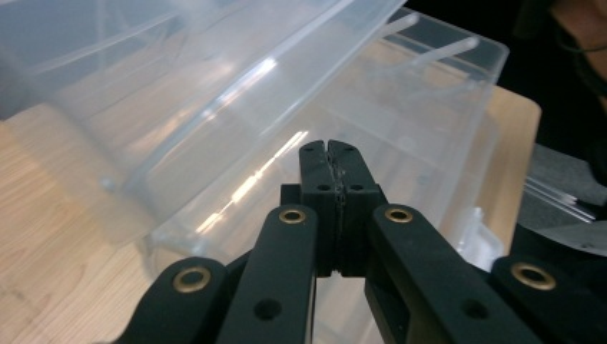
How much further from the lens than the spot at pixel (340, 254) is the spot at pixel (52, 151)? No need to be exact. Say it as you would aloud.
=> eleven inches
How much further from the lens than the spot at pixel (367, 311) is the spot at pixel (68, 155)? No need to be exact. Say it as you would aloud.
=> three inches
How much further from the lens than the spot at pixel (332, 188) is the spot at pixel (49, 244)? No need to be exact. Say it as you would aloud.
=> eight inches
Tell me the distance from the camera to the spot at pixel (90, 201). No need to be exact. Say it as you would aloud.
=> thirteen inches
Kindly provide the distance between the spot at pixel (367, 311) and the spot at pixel (49, 244). No need to be exact. Say it as you would aloud.
=> twelve inches
What is the distance between the spot at pixel (90, 201) and the spot at pixel (68, 155), measured point to point? No need to be exact. Say it as you would aloud.
=> three inches
